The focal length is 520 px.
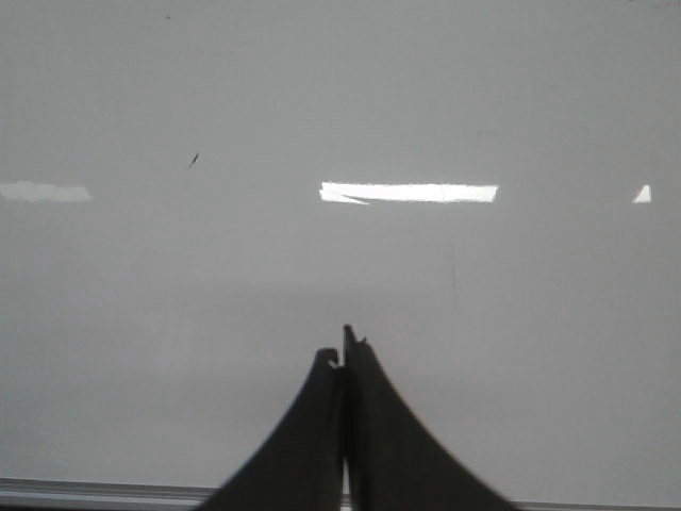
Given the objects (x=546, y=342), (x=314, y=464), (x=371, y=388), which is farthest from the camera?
(x=546, y=342)

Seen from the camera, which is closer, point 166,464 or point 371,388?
point 371,388

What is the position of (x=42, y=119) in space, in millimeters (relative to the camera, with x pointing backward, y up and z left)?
(-369, 86, 206)

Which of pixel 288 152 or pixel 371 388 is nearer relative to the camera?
pixel 371 388

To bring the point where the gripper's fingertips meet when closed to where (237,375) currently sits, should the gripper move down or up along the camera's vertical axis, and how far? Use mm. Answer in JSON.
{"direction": "down", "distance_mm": 57}

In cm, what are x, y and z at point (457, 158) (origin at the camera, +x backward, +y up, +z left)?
(-34.9, 5.7, -8.0)

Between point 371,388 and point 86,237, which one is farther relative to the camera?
point 86,237

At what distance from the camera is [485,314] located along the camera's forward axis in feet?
1.124

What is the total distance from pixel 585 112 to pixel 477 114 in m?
0.070

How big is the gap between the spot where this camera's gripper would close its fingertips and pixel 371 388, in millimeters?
25

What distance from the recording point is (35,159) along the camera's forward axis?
36.9 cm

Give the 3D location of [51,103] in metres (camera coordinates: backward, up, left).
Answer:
(-0.369, 0.097, 0.199)

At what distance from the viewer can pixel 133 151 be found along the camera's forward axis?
14.31 inches

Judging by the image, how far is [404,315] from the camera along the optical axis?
13.59 inches

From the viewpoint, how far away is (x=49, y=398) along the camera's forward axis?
1.197 ft

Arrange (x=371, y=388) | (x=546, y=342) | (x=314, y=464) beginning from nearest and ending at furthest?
(x=314, y=464)
(x=371, y=388)
(x=546, y=342)

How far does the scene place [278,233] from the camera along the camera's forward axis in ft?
1.159

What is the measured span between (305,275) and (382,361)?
0.076 metres

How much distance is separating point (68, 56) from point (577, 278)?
37.5 cm

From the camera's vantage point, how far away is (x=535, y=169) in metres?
0.347

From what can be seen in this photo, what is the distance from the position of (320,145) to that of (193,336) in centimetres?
15.6

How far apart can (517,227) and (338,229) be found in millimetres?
117

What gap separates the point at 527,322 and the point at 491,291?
0.098 ft

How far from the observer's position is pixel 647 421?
0.334m

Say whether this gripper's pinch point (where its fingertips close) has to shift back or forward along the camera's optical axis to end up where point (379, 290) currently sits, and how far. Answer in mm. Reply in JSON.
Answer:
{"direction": "forward", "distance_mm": 231}

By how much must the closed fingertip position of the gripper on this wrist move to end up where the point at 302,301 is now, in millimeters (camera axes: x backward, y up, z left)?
(-234, -7, 26)

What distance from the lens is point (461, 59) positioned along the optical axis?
0.352 m
